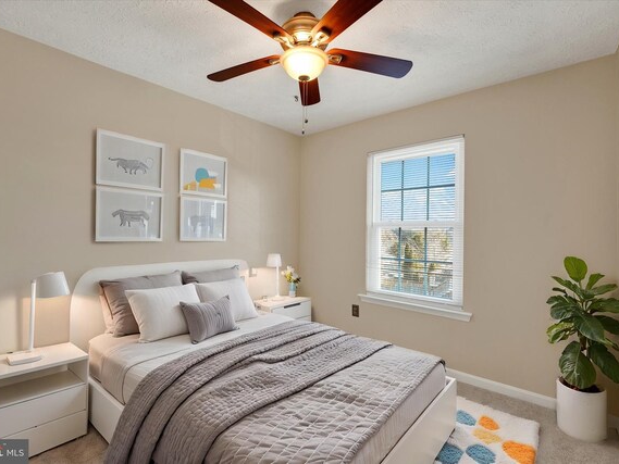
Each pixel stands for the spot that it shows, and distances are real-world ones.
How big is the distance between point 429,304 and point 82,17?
3.54 m

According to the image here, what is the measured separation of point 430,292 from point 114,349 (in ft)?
9.05

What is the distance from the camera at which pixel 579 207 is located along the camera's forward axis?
2563 millimetres

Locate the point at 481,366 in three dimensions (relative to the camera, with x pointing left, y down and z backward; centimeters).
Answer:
(-151, 118, -301)

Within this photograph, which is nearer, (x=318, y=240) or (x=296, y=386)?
(x=296, y=386)

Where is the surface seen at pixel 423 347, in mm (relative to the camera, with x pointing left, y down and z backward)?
(-1119, 1133, -3352)

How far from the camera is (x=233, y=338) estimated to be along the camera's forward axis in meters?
2.40

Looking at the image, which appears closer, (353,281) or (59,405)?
(59,405)

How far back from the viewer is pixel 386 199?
373 centimetres

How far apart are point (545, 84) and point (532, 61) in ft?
0.90

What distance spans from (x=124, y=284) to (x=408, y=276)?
2.65 meters

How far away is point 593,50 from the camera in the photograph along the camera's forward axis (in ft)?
7.92

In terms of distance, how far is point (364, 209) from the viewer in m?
3.81

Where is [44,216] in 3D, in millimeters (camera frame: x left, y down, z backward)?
(1896, -109, -2365)

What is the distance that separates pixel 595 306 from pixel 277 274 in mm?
2833

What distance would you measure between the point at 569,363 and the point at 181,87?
12.0 feet

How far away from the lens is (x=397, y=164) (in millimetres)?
3640

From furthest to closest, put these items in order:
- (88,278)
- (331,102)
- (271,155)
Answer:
(271,155), (331,102), (88,278)

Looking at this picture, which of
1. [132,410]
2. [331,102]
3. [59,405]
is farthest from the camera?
[331,102]

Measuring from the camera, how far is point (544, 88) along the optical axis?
2715 mm

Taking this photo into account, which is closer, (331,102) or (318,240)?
(331,102)

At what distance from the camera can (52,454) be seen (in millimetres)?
1991

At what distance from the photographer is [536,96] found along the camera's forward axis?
9.01 ft
